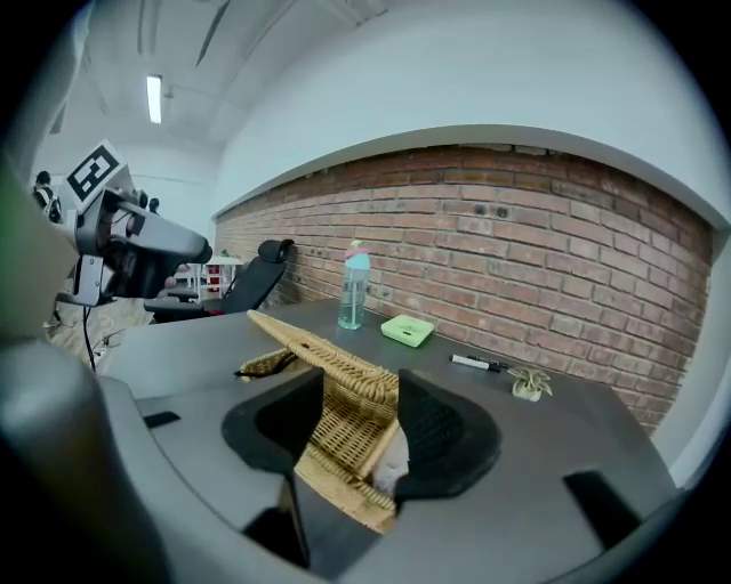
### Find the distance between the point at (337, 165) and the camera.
It's roughly 31.9 in from the lens.

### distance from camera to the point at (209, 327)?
About 14.8 in.

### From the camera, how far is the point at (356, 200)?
About 29.7 in from the camera.

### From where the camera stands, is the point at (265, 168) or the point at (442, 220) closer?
The point at (442, 220) is nearer the lens.

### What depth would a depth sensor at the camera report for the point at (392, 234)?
Approximately 26.2 in.

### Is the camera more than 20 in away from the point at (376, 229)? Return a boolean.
true

